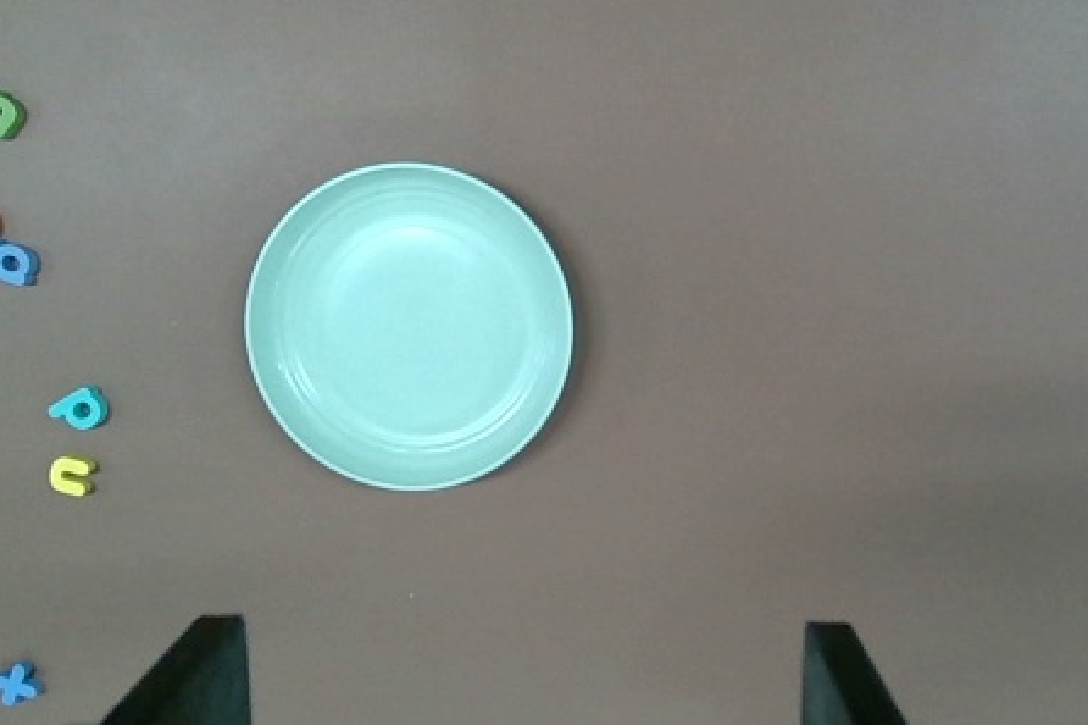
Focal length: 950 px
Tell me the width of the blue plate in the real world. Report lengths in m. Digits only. 0.198
